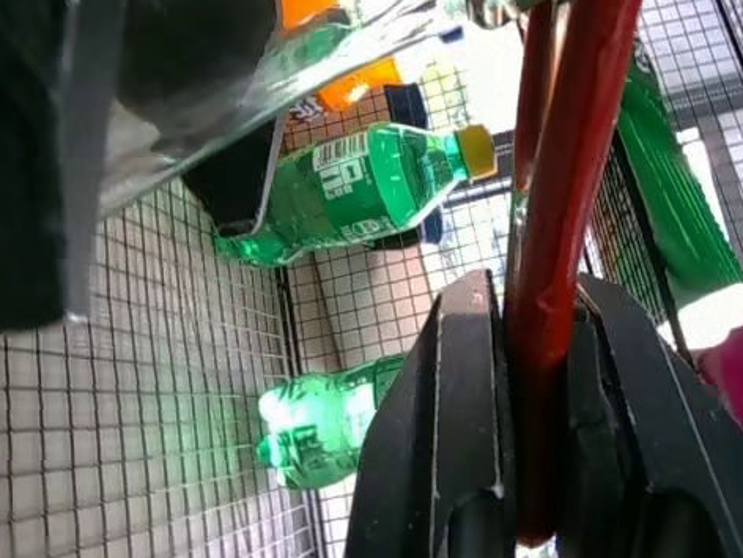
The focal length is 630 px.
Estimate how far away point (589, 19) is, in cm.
5.8
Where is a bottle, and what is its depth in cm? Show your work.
Pixel: (362, 186)
Endpoints: (338, 138), (369, 239)
Apparent size = sqrt((369 - 338)**2 + (239 - 138)**2) = 106 px
Real size ~ 5.7 cm
Distance = focal length * real size / apparent size = 630 * 5.7 / 106 = 33.9 cm
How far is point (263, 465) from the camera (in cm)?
35.1
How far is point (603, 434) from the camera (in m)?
0.063
